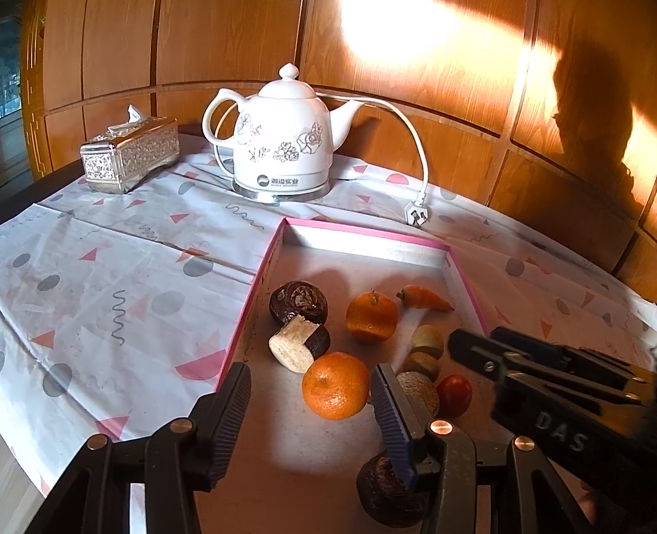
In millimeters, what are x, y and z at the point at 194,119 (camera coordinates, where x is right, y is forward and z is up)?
(-301, 571, 348)

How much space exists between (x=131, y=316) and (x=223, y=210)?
189 mm

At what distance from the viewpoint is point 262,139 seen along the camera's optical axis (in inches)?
14.29

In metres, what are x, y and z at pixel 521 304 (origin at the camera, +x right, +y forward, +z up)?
(0.241, 0.309, -0.041)

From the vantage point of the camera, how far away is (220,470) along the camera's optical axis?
0.06m

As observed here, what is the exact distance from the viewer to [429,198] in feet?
1.58

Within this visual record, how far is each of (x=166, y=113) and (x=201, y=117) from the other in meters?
0.12

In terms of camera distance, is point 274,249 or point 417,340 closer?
point 417,340

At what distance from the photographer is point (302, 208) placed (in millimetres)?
385

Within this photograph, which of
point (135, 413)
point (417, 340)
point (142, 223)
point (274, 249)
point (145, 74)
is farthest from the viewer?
point (145, 74)

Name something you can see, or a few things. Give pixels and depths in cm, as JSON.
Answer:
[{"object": "small carrot", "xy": [425, 298], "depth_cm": 25.6}, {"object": "white ceramic kettle", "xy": [281, 141], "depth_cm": 36.2}, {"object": "silver tissue box", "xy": [132, 155], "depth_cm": 39.2}, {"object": "shallow pink-rimmed tray", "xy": [363, 233], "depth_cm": 31.1}, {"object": "patterned cloth", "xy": [110, 292], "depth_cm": 22.4}]

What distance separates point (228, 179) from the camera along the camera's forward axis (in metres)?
0.46

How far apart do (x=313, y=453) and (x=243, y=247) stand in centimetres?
22.1

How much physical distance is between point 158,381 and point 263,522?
0.383 feet

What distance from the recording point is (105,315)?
20.2cm

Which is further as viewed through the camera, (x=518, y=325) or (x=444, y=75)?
(x=444, y=75)

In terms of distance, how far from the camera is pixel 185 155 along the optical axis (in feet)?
1.76

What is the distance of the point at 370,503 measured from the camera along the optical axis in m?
0.11
